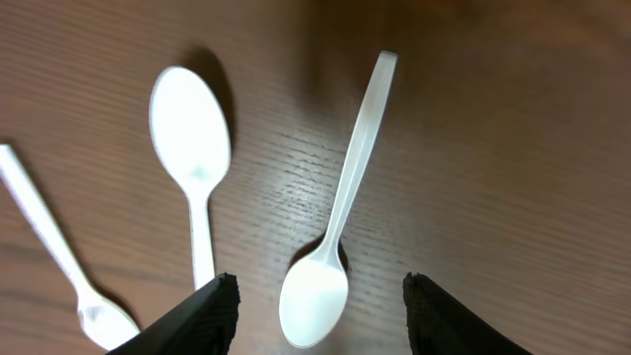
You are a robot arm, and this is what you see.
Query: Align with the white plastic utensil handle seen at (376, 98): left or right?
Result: Right.
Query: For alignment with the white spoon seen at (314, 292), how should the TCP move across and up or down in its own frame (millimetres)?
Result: To line the gripper up with the white spoon seen at (314, 292) in its own frame, it should move 2 millimetres to the left and 73 millimetres down.
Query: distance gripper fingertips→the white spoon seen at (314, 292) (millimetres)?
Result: roughly 102 millimetres
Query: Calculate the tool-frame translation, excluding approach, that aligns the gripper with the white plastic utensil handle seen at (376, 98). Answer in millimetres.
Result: To line the gripper up with the white plastic utensil handle seen at (376, 98) in its own frame, it should move 27 millimetres to the right and 40 millimetres up.
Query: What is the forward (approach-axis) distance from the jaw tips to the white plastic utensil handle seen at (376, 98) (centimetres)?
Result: The white plastic utensil handle seen at (376, 98): 7.9 centimetres.
